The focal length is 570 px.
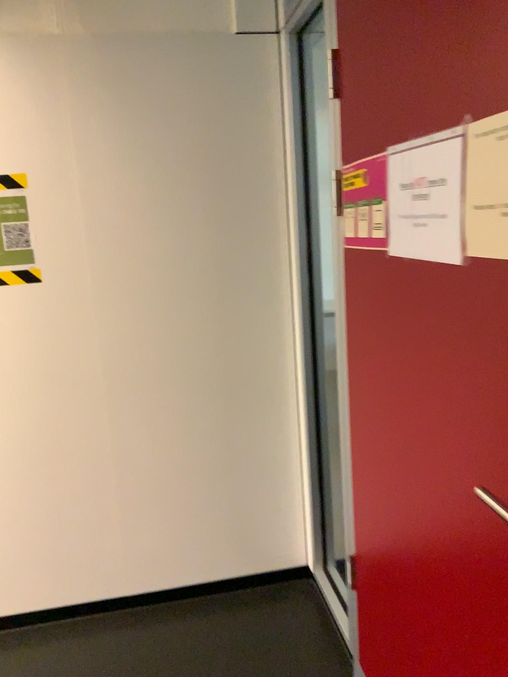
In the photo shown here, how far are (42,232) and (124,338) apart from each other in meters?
0.46

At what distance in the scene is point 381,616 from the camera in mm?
1554

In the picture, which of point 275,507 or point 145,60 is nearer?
point 145,60

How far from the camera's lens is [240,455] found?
222 cm

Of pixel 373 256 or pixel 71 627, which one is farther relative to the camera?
pixel 71 627

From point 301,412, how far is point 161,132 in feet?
3.81

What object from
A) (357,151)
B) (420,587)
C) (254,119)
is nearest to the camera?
(420,587)

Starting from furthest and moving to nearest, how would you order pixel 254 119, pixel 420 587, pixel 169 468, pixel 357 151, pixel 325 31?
pixel 169 468, pixel 254 119, pixel 325 31, pixel 357 151, pixel 420 587

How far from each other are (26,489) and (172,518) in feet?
1.82

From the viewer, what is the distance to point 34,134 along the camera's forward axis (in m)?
1.90

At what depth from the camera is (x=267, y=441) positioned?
2.24 m

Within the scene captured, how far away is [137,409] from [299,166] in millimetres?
1063

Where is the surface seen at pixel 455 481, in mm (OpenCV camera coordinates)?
(380, 283, 1065)

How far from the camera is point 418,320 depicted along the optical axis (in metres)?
1.14

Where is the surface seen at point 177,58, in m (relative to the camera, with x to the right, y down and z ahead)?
(-0.26, -0.94, 1.94)

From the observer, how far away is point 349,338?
162cm

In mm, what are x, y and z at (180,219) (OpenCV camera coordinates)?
(-261, -400, 2029)

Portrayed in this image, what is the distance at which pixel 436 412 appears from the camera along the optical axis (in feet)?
3.63

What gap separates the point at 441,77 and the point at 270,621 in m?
1.97

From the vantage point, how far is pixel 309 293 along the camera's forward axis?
209cm

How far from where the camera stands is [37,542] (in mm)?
2139

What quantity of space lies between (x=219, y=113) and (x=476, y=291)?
4.50 ft

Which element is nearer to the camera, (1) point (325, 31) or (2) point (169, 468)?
(1) point (325, 31)
